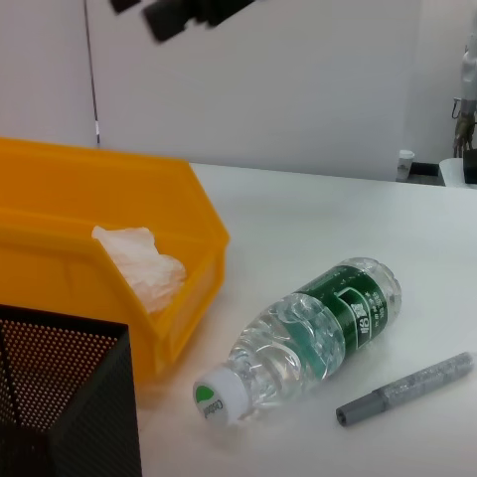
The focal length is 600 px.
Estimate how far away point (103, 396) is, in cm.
26.5
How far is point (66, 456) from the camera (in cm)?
23.9
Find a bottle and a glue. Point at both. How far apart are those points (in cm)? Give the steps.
Bottle: at (308, 333), depth ≈ 38.4 cm
Glue: at (408, 389), depth ≈ 40.3 cm
Gap in the image plane ≈ 7.8 cm
Depth gap = 40.3 − 38.4 = 1.9 cm
Total distance = √(gap in the image plane² + depth gap²) = √(7.8² + 1.9²) = 8.0 cm
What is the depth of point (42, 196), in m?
0.493
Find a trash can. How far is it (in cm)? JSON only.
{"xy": [69, 200], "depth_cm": 48.9}
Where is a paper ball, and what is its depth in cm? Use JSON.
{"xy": [144, 262], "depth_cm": 44.8}
